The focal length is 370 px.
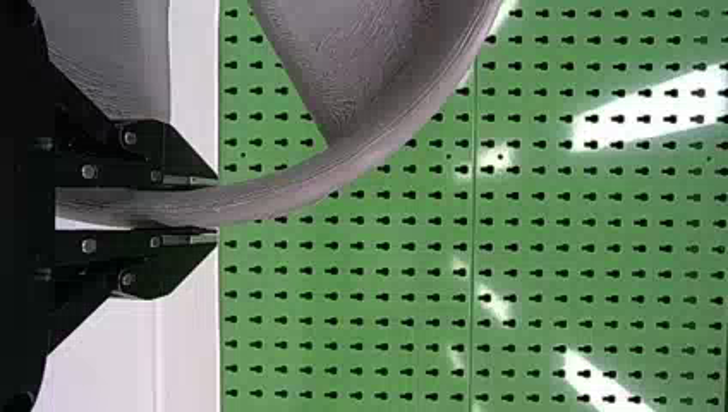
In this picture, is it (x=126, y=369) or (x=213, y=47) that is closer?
(x=126, y=369)

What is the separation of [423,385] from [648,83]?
729 mm

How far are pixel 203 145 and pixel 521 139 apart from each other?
60.6 cm

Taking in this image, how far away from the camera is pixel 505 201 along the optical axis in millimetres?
716

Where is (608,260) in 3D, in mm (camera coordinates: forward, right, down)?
(714, 472, 98)

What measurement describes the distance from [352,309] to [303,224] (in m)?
0.20

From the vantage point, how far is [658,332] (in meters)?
0.71

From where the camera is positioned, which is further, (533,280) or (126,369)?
(533,280)

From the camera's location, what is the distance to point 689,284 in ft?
2.33

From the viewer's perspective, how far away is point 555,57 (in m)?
0.70

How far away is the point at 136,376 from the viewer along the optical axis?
1.818 feet

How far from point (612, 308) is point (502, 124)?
1.372 feet

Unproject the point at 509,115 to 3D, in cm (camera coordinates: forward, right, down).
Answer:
(71.0, 27.5, -18.0)

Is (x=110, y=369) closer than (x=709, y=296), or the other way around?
(x=110, y=369)

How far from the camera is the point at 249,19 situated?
71.5 cm

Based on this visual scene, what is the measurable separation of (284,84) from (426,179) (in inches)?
13.05

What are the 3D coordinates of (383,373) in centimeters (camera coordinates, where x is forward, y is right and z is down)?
(73.3, 3.6, 32.6)

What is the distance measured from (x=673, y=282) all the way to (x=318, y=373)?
2.351 ft

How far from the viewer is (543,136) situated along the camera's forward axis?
71.0 centimetres

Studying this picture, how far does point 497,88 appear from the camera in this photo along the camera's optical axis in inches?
27.91

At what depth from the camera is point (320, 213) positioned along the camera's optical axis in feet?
2.38
